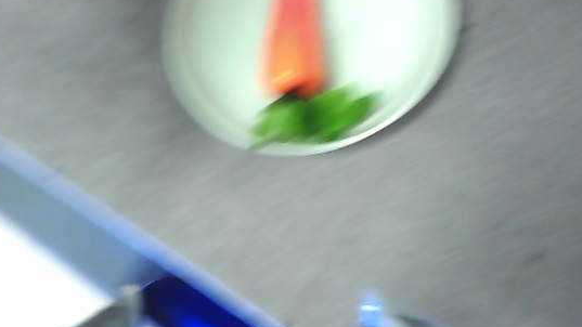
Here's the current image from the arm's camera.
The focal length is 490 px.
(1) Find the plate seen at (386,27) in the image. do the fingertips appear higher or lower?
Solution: Lower
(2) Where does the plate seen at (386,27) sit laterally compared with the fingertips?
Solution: 0.096 m to the right
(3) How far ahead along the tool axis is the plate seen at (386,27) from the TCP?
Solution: 0.259 m
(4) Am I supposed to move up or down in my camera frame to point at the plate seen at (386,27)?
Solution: Up
